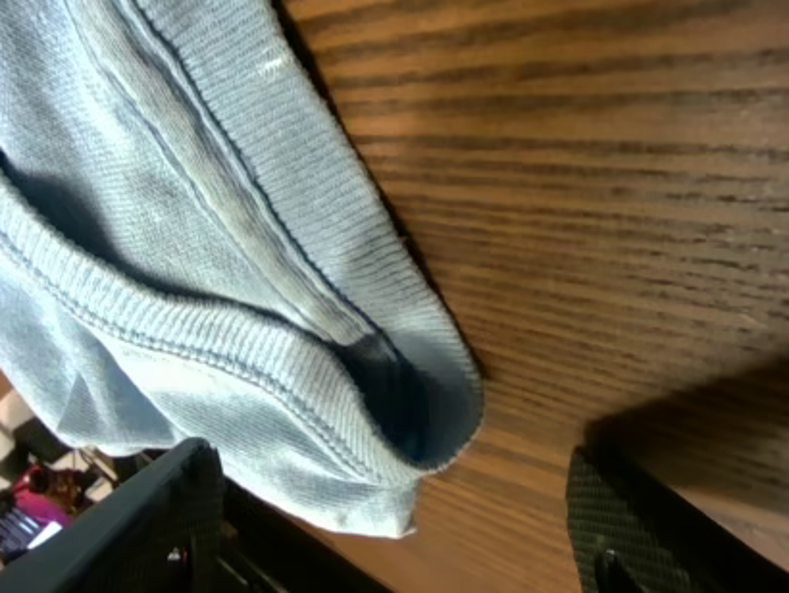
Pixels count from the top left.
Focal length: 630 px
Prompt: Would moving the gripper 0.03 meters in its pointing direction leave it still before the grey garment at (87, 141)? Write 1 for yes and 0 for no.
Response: 0

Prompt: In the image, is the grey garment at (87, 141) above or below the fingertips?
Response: In the image, the grey garment at (87, 141) is above the fingertips.

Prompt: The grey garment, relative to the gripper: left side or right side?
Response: Should be left.

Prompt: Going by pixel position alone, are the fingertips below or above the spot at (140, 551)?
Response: The fingertips appear above the spot at (140, 551) in the image.

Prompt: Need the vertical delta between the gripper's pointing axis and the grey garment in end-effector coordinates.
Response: Should be 0.048 meters up.

